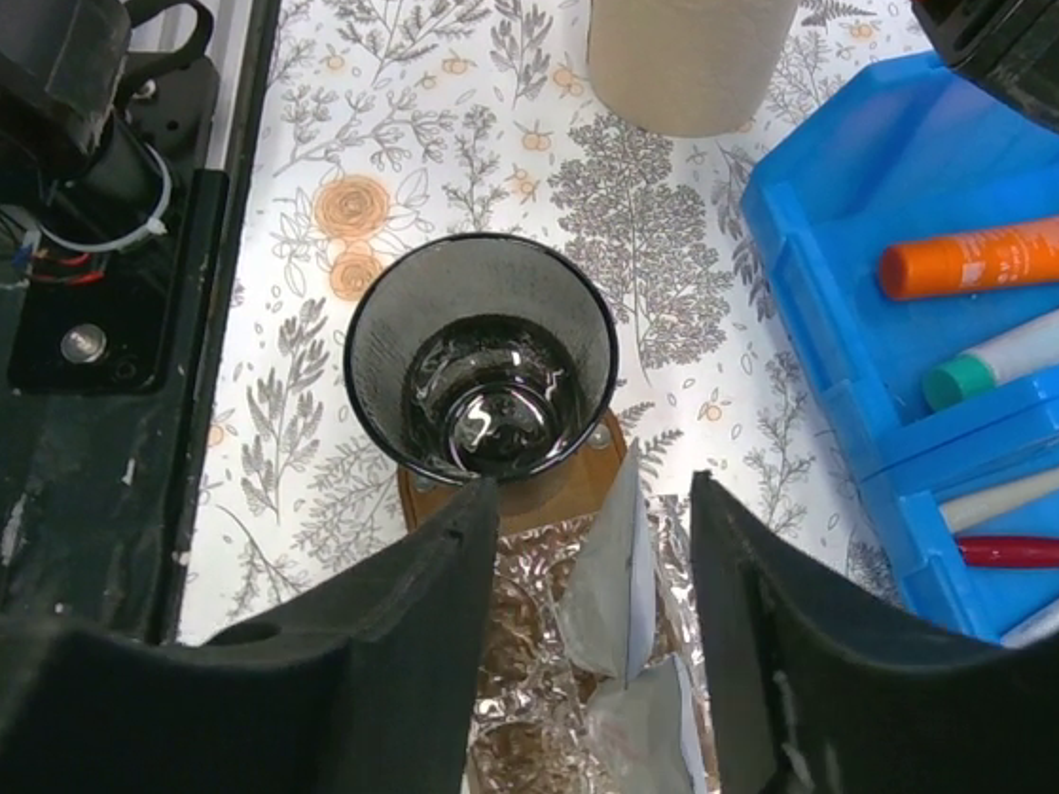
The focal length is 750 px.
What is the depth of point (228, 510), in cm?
34.0
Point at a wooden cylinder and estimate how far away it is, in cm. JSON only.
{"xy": [694, 14], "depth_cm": 33.5}
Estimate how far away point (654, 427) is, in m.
0.364
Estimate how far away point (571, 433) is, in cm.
24.2
